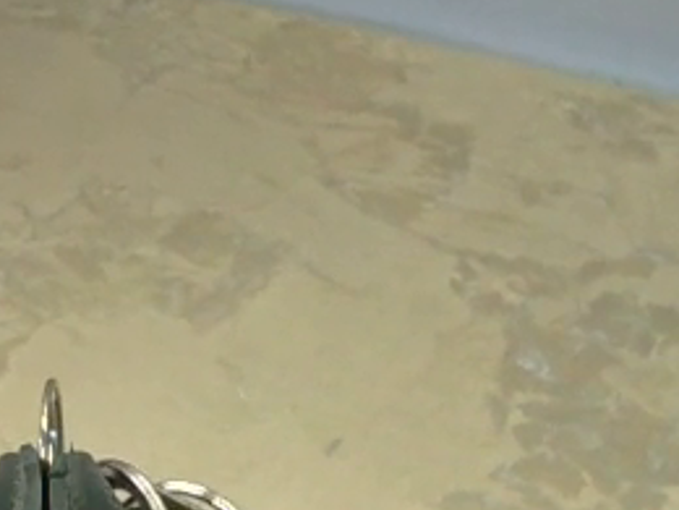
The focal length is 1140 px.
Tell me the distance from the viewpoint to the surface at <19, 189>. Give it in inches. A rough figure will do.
Around 27 in
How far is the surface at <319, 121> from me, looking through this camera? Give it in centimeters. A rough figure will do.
Around 73 cm
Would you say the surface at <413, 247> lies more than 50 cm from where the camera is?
Yes
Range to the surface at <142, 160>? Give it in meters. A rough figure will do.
Around 0.70 m
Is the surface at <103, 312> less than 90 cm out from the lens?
Yes
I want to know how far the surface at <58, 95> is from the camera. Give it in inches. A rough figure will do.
Around 30 in
